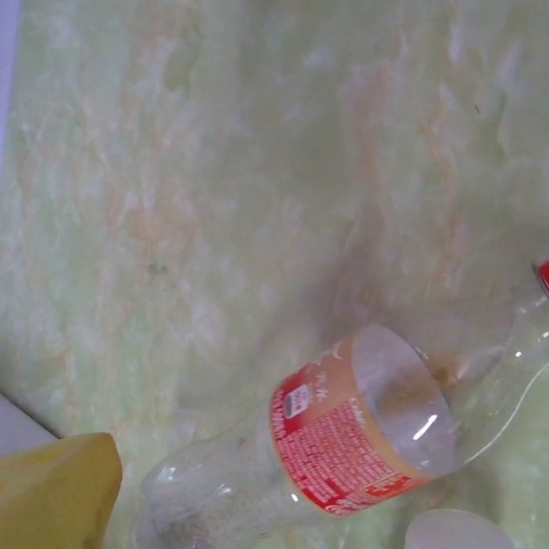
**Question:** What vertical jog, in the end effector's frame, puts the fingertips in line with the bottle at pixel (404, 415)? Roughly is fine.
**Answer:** Move the gripper 0.04m down.

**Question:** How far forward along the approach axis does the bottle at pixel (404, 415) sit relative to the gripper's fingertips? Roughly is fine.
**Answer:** Roughly 0.05m.

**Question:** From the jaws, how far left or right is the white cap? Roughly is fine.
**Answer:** Should be 0.04m right.

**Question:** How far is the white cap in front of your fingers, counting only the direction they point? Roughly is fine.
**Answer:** Around 0.05m forward.

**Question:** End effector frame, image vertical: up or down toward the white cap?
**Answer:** The answer is down.

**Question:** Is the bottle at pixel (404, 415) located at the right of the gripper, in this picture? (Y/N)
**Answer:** Y.

